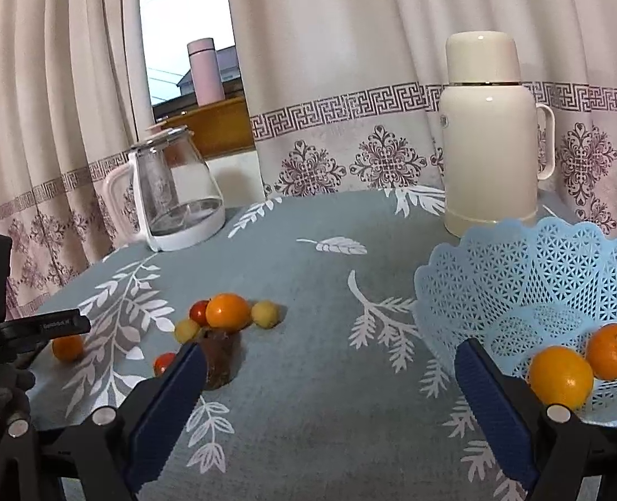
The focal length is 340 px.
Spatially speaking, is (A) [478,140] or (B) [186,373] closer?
(B) [186,373]

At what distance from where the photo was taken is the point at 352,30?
0.516 meters

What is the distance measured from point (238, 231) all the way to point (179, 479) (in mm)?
410

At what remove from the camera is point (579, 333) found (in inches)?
7.71

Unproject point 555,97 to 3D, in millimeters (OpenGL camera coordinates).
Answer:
(435, 276, -449)

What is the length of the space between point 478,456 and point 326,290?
0.217 metres

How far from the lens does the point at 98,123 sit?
26.37 inches

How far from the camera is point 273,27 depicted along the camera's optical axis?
534mm

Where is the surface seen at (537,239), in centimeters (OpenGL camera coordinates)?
(20.5, 1.0, -25.9)

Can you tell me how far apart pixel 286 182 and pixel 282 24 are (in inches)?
12.18

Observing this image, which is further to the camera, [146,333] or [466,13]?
[466,13]

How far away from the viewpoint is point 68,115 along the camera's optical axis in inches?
26.81

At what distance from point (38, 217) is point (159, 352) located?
3.272 feet

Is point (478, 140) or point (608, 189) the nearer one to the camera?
point (478, 140)

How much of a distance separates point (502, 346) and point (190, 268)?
39.2cm

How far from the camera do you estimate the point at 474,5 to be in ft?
1.422

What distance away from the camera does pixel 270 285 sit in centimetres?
36.8

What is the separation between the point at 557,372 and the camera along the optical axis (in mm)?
147

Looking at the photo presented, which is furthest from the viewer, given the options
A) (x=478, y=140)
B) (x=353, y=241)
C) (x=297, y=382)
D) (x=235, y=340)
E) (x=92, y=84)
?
(x=92, y=84)

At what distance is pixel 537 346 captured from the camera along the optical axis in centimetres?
20.3

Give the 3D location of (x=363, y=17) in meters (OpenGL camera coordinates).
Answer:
(0.089, 0.409, -0.495)

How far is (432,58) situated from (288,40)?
263 mm

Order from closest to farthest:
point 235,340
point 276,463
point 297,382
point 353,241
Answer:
point 276,463 < point 297,382 < point 235,340 < point 353,241
